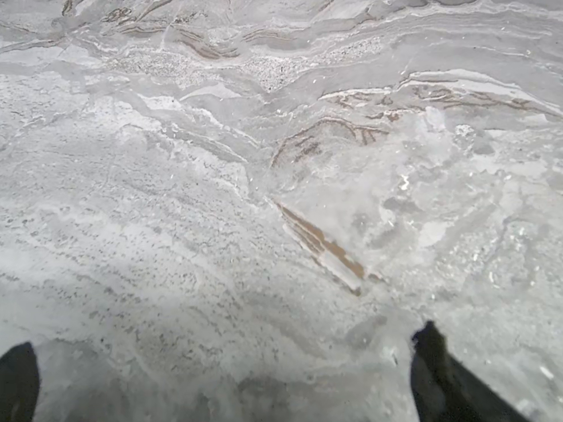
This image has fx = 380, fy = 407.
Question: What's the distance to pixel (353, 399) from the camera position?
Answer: Looks like 155 mm.

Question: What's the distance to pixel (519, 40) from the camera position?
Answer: Looks like 261 mm.

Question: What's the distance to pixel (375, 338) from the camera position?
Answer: Looks like 166 mm.

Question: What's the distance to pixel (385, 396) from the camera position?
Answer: Looks like 156 mm.

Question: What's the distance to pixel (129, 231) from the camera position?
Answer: Looks like 189 mm.

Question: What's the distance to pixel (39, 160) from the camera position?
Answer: Looks like 212 mm.

